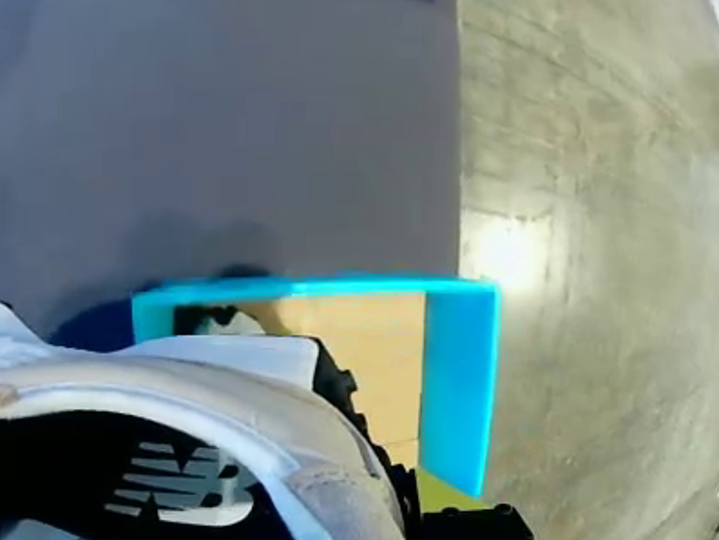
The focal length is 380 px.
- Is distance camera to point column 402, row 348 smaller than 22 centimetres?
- no
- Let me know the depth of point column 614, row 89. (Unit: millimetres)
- It's roughly 1623 millimetres from the lens.
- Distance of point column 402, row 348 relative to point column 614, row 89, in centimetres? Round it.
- roughly 213 centimetres
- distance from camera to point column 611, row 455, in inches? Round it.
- Close to 72 inches.
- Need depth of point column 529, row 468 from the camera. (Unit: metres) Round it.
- Maybe 1.57 metres.
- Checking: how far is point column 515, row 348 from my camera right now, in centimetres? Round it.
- The camera is 148 centimetres from point column 515, row 348.
